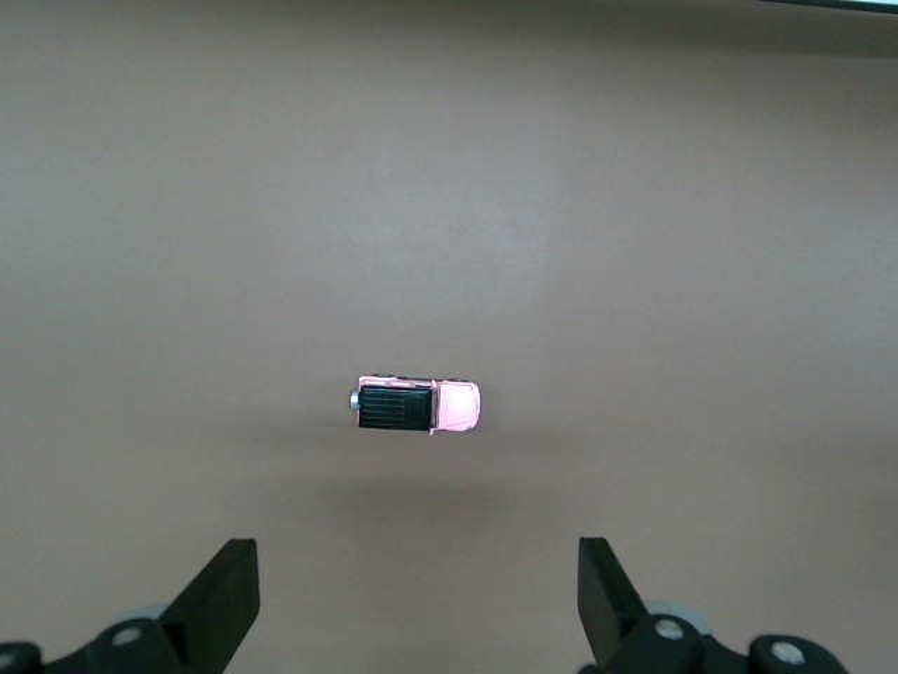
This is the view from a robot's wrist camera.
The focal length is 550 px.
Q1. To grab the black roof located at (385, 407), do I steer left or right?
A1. left

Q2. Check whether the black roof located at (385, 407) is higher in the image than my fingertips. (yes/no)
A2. Yes

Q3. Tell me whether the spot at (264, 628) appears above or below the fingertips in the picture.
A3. Below

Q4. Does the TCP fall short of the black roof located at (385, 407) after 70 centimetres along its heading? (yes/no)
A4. No

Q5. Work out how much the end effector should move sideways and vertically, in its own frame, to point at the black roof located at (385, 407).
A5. 5.9 centimetres to the left, then 3.6 centimetres down

